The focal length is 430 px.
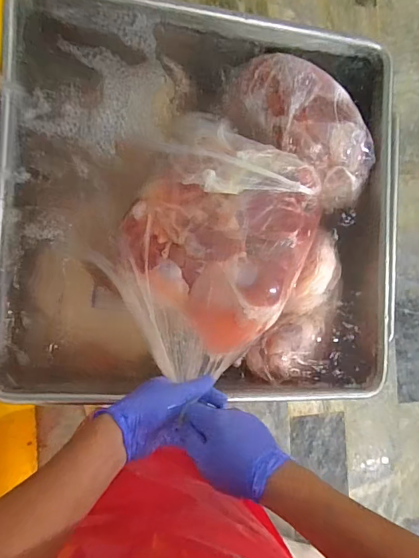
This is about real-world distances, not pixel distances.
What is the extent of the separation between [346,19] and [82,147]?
1182mm

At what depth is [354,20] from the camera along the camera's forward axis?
143.4 cm

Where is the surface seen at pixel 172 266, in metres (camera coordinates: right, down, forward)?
(-0.056, -0.019, 0.650)

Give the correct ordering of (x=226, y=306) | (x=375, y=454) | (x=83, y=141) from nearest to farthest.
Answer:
(x=226, y=306)
(x=83, y=141)
(x=375, y=454)

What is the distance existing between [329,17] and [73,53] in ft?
3.590

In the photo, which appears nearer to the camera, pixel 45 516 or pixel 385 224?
pixel 45 516

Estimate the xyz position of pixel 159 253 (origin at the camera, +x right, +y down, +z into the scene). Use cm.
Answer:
(-7.6, -3.9, 65.7)

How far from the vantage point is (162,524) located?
577 millimetres

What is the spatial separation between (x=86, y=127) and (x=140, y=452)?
0.508 metres

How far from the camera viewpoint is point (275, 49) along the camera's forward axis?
761mm

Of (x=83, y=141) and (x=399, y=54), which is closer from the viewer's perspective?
(x=83, y=141)

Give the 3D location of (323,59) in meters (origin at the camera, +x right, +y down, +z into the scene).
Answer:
(0.209, -0.403, 0.788)

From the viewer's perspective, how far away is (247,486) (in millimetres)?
415

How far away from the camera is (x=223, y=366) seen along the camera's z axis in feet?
1.934

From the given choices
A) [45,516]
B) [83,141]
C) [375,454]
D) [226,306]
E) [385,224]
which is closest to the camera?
[45,516]

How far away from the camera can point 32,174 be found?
0.674 meters

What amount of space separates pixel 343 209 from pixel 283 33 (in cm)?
32.6

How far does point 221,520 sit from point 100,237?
0.470m

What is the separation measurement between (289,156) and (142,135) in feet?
0.816

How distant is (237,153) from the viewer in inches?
27.40

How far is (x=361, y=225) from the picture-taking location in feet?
2.608

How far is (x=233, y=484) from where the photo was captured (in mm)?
420

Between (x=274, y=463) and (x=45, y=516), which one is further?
(x=274, y=463)
